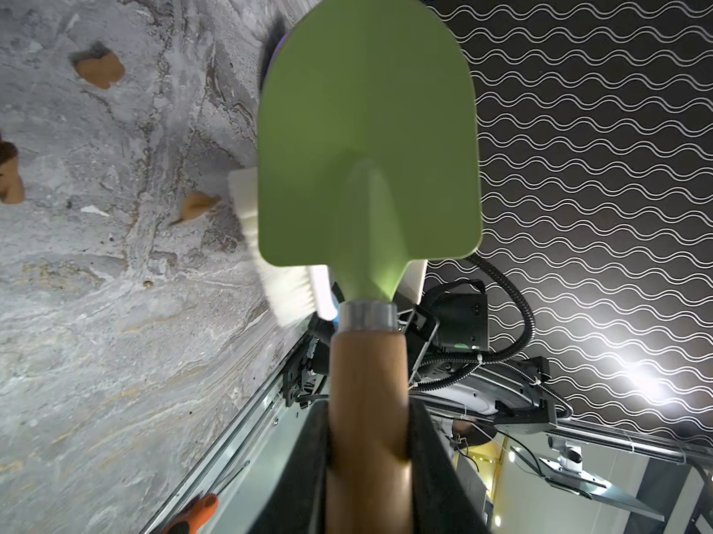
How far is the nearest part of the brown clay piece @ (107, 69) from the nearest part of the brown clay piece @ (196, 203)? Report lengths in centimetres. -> 8.6 centimetres.
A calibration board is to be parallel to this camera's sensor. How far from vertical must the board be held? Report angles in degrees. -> 13 degrees.
